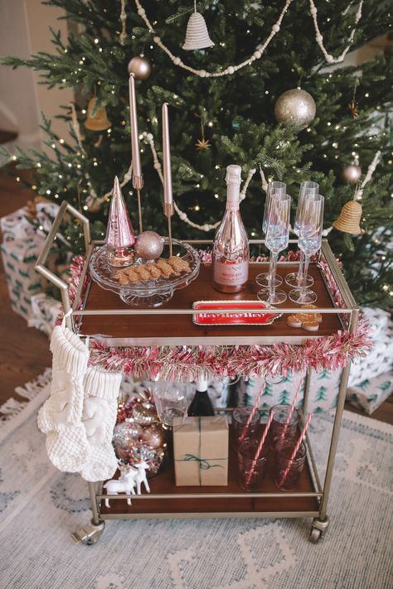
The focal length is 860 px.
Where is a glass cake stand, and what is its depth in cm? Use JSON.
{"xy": [148, 287], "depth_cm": 200.8}
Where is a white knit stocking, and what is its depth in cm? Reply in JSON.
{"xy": [65, 402], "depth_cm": 197.8}
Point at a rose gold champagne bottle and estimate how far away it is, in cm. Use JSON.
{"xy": [230, 242], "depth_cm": 203.6}
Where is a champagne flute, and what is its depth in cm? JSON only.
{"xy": [276, 244], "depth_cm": 205.2}
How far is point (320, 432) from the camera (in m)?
2.707
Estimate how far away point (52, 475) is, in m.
2.553
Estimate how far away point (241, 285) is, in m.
2.093
